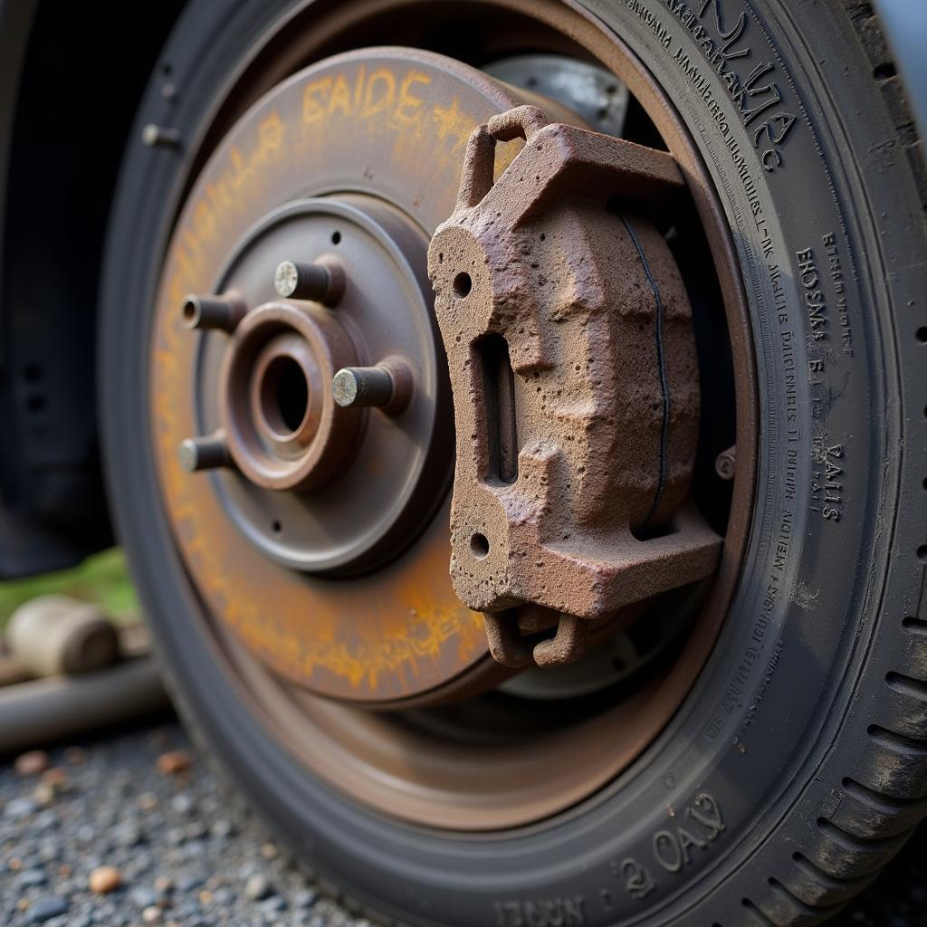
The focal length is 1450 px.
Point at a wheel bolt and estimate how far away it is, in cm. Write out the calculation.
Position in the image: (373, 387)
Opposite edges: (332, 388), (411, 385)
Apparent size = √((411 - 332)² + (388 - 385)²) = 79 px
Real size ≈ 3.2 cm
Distance from the camera = focal length · real size / apparent size = 1450 · 3.2 / 79 = 58.7 cm
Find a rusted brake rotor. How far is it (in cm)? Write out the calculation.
Position in the image: (373, 382)
Opposite edges: (400, 52), (447, 697)
Apparent size = √((447 - 400)² + (697 - 52)²) = 647 px
Real size ≈ 27.4 cm
Distance from the camera = focal length · real size / apparent size = 1450 · 27.4 / 647 = 61.4 cm
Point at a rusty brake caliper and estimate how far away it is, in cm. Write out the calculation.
Position in the image: (568, 388)
Opposite edges: (558, 124), (577, 657)
Apparent size = √((577 - 558)² + (657 - 124)²) = 533 px
Real size ≈ 20.1 cm
Distance from the camera = focal length · real size / apparent size = 1450 · 20.1 / 533 = 54.7 cm
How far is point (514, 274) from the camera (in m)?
0.54
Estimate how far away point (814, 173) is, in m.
0.53
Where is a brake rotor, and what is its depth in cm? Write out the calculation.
Position in the image: (243, 382)
Opposite edges: (317, 692), (336, 58)
Apparent size = √((336 - 317)² + (692 - 58)²) = 634 px
Real size ≈ 28.5 cm
Distance from the camera = focal length · real size / apparent size = 1450 · 28.5 / 634 = 65.2 cm
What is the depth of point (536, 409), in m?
0.55
